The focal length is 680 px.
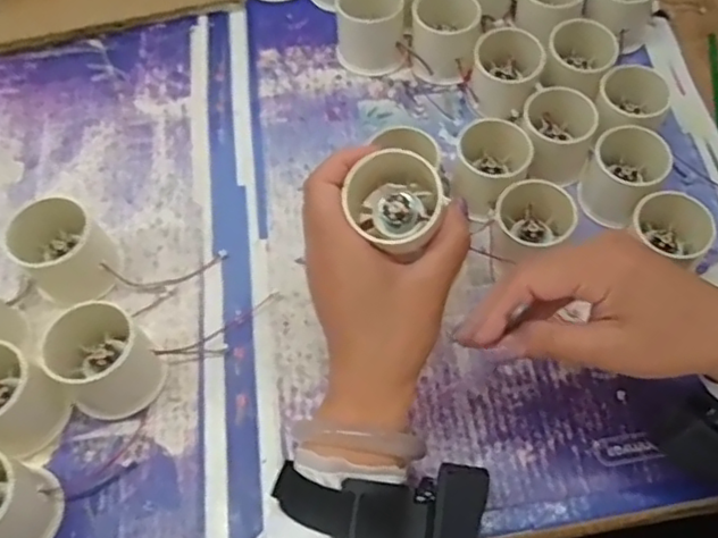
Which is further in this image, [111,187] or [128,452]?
[111,187]

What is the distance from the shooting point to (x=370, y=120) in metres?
0.523

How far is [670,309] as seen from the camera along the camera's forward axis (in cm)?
29.8

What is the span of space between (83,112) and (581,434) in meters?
0.434

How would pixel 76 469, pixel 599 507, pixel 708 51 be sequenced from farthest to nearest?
1. pixel 708 51
2. pixel 76 469
3. pixel 599 507

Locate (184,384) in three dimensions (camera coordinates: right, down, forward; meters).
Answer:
(-0.106, 0.071, 0.432)

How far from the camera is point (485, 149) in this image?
1.557 ft

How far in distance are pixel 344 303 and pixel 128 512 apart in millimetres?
179

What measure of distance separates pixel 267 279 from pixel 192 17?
0.266 metres

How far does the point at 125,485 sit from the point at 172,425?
0.040 metres

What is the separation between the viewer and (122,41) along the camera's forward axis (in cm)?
58.4

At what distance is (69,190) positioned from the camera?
0.508 m

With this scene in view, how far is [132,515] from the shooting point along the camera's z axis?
0.397 meters

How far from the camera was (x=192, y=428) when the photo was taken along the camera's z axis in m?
0.418

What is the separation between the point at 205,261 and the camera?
18.68 inches

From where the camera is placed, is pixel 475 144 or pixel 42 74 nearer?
pixel 475 144

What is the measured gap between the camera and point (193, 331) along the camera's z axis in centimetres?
45.2

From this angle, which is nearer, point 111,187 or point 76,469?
point 76,469

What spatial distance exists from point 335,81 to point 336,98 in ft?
0.054

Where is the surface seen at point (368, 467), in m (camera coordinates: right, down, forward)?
(0.005, 0.097, 0.331)

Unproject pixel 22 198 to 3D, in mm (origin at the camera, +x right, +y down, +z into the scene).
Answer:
(-239, -51, 515)

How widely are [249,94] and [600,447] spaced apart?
0.364m

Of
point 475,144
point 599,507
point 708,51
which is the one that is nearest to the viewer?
point 599,507
